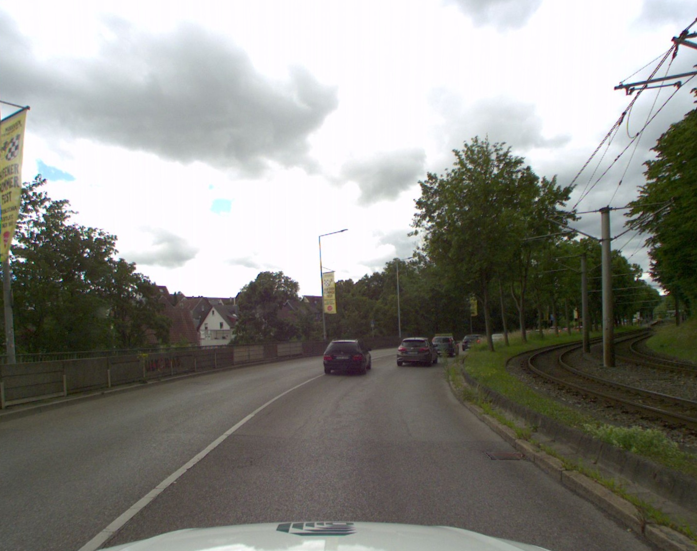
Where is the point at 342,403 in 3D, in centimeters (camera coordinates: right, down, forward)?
(-18, 314, 1147)

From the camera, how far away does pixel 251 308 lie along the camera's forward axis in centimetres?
4482

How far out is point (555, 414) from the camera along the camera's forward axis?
7.71m

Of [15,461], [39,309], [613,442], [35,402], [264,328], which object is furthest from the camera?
[264,328]

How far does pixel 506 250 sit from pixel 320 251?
1664 cm

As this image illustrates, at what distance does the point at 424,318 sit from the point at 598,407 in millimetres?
71305

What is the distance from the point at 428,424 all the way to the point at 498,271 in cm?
3101

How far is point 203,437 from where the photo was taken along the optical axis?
23.7 ft

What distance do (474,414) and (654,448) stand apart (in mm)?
4765

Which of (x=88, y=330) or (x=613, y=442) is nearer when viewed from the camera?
(x=613, y=442)

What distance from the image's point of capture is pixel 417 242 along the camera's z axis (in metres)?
32.4

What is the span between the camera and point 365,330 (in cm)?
6167

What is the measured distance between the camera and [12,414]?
27.7ft

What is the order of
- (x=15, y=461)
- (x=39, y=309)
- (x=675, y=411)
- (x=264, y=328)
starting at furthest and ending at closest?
(x=264, y=328) > (x=39, y=309) > (x=675, y=411) > (x=15, y=461)

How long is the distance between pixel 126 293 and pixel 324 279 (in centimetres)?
1927

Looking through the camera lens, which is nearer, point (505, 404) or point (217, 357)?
point (505, 404)

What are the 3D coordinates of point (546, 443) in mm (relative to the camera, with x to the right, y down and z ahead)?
(2687, 2280, 6472)

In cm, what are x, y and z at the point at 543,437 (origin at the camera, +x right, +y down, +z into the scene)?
(277, 231, 677)

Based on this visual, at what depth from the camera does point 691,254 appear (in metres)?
34.9

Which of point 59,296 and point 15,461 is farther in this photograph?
point 59,296

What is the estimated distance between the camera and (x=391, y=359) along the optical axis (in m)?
30.7

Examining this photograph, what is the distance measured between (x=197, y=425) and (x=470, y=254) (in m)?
23.6

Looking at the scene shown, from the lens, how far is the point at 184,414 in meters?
9.33
